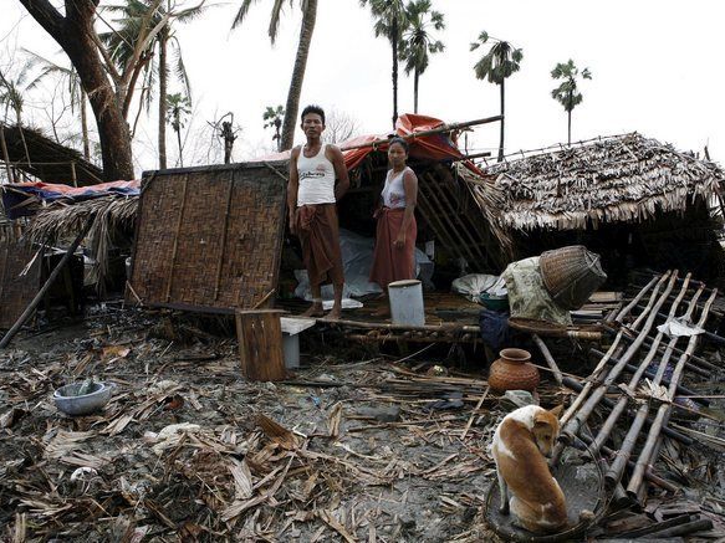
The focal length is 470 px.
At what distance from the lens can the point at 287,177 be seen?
5144 mm

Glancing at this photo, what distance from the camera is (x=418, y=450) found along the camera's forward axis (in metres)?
3.34

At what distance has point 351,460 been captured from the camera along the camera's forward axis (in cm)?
321

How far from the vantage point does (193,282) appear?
5.63 meters

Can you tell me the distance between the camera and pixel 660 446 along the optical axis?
11.7ft

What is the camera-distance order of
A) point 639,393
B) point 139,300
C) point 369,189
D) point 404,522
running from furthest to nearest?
1. point 369,189
2. point 139,300
3. point 639,393
4. point 404,522

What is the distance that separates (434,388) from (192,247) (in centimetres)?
334

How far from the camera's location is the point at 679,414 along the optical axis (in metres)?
4.25

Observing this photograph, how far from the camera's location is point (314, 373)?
4725 millimetres

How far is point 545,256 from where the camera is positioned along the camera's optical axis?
4.66 m

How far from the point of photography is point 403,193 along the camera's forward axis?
5366mm

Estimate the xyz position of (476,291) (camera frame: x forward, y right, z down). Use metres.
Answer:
(6.73, 1.65, 0.29)

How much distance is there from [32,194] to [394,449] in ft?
34.1

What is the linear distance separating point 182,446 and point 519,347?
321 centimetres

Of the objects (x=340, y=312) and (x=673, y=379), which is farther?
(x=340, y=312)

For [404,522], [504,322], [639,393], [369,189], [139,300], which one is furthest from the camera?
[369,189]

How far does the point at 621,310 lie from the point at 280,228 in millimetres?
4109

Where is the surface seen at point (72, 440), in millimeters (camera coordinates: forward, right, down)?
(3443, -2033, 1191)

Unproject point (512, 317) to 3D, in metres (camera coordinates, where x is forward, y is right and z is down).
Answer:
(4.66, 1.50, 0.46)

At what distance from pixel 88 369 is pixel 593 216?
7093 mm

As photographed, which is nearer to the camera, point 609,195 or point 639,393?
point 639,393

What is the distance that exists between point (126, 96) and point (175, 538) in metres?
12.1

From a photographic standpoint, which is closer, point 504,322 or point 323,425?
point 323,425
